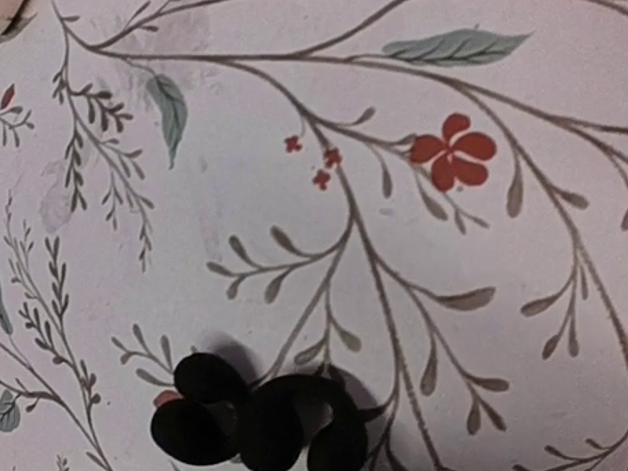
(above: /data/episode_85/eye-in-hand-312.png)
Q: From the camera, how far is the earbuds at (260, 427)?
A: about 9.3cm
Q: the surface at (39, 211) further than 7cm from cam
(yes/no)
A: yes
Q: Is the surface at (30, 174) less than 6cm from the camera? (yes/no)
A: no
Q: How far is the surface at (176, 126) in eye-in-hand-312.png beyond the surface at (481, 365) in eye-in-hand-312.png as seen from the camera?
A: about 3.1cm
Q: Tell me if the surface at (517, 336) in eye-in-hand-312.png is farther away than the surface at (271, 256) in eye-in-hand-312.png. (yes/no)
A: no
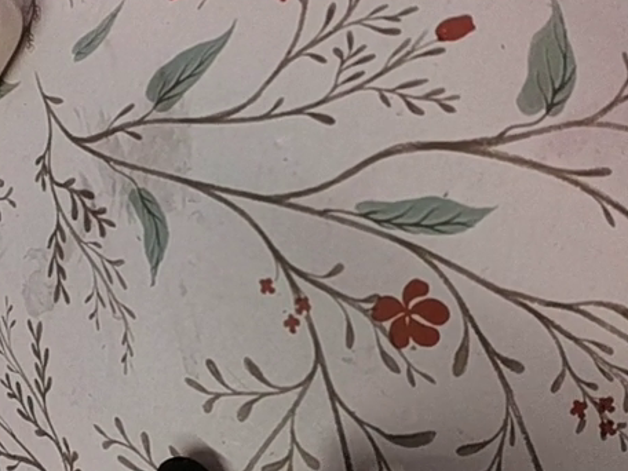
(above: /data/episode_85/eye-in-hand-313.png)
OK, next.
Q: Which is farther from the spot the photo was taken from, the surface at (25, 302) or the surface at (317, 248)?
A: the surface at (25, 302)
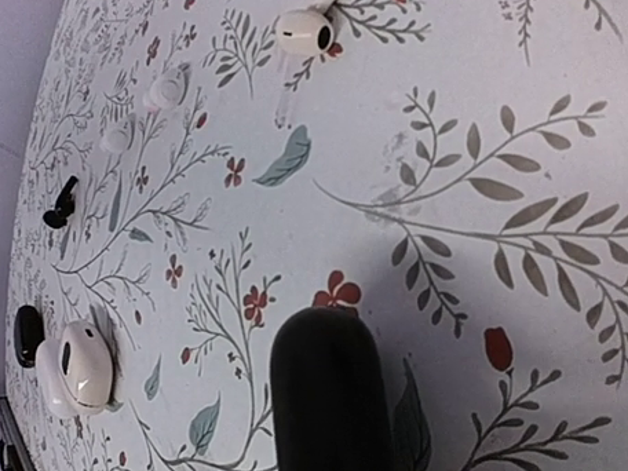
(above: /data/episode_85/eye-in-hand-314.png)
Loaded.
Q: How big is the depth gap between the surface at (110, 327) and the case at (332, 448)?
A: about 16.2cm
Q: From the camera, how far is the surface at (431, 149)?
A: about 11.1cm
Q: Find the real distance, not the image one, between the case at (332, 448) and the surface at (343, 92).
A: about 9.8cm
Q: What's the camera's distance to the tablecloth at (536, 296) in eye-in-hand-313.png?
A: about 8.9cm
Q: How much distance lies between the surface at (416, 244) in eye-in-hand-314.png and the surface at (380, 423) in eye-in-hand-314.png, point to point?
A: about 4.5cm
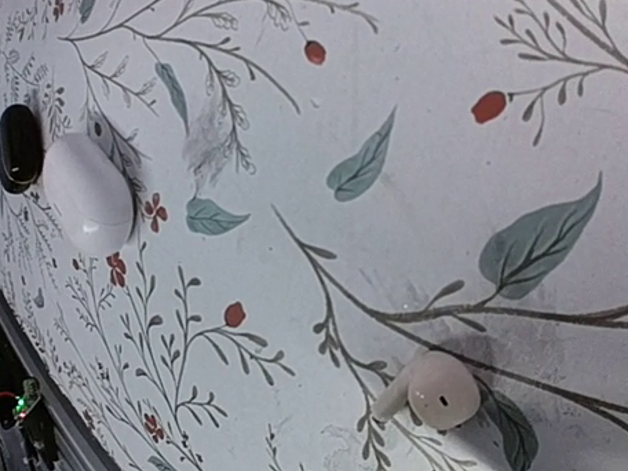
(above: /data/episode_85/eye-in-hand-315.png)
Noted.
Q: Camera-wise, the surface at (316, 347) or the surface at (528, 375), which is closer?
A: the surface at (528, 375)
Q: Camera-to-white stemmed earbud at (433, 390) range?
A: about 9.5cm
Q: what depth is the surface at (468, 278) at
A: about 9.8cm
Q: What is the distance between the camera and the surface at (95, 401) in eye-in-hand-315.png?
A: about 24.4cm
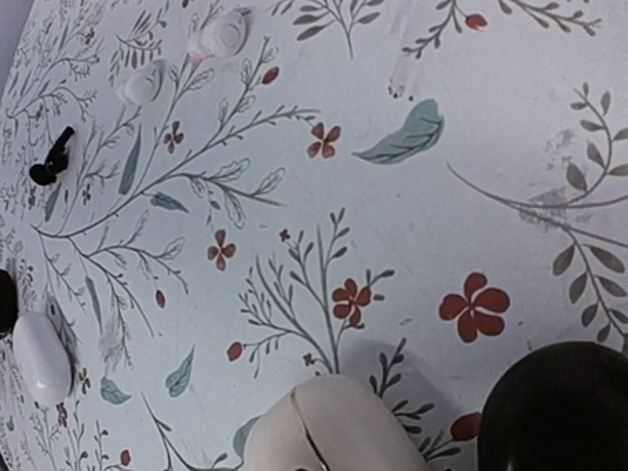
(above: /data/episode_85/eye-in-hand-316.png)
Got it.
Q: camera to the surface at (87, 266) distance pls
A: about 23.4cm
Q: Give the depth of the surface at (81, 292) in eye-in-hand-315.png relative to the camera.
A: about 23.2cm
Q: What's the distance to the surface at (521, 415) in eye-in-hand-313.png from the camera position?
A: about 8.8cm
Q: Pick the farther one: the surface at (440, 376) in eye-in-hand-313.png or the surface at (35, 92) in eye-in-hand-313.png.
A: the surface at (35, 92) in eye-in-hand-313.png
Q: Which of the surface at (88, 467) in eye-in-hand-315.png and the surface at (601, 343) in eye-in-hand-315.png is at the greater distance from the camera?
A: the surface at (88, 467) in eye-in-hand-315.png
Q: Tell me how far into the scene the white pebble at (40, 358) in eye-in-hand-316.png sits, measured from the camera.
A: about 22.5cm
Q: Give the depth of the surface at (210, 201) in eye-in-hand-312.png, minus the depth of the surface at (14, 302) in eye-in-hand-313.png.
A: -3.3cm
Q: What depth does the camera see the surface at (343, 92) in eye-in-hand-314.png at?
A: about 13.5cm
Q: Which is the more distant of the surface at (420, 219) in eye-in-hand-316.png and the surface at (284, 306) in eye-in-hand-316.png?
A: the surface at (284, 306) in eye-in-hand-316.png
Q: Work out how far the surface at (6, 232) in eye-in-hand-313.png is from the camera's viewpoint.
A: about 14.5cm
